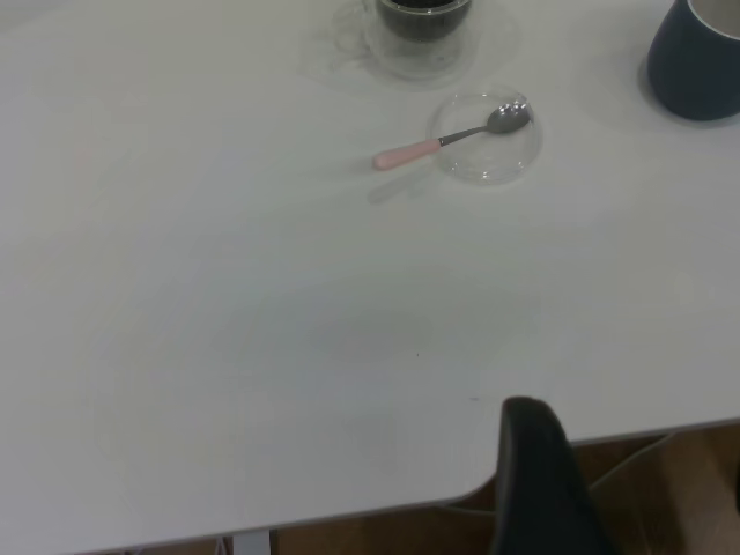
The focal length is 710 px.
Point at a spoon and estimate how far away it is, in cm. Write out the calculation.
Location: (507, 118)
Opposite edges: (378, 169), (527, 111)
Size in pixels = sqrt((527 - 378)^2 + (169 - 111)^2) = 160 px
Physical size ≈ 13.1 cm
Distance = focal length * physical size / size in pixels = 710 * 13.1 / 160 = 58.1 cm
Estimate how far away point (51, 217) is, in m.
0.55
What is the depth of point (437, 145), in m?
0.56
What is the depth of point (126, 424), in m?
0.48
